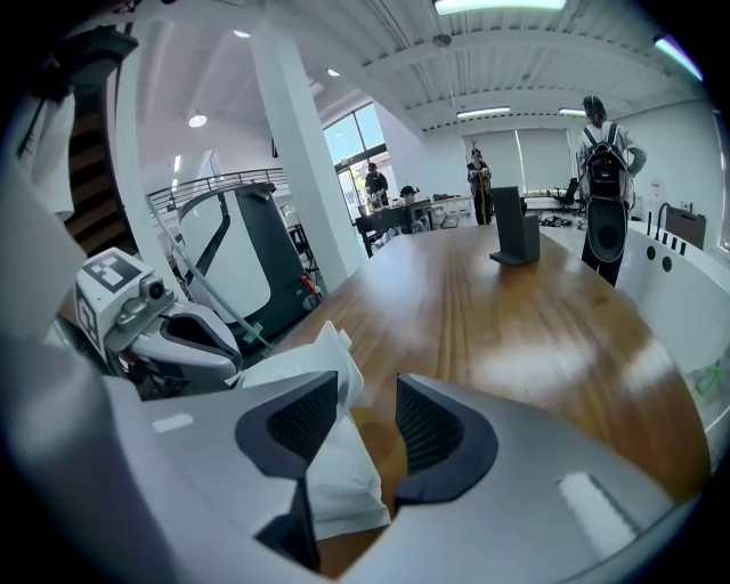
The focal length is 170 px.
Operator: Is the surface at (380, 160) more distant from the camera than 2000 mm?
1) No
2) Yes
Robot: 2
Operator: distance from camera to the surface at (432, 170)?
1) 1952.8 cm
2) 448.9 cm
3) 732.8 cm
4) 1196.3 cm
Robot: 2
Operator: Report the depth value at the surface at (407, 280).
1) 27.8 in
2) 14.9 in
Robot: 2
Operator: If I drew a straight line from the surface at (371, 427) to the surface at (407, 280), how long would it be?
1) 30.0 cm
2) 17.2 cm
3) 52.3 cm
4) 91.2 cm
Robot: 1
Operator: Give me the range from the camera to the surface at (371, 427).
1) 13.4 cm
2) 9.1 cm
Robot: 1
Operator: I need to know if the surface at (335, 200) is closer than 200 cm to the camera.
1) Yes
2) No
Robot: 1
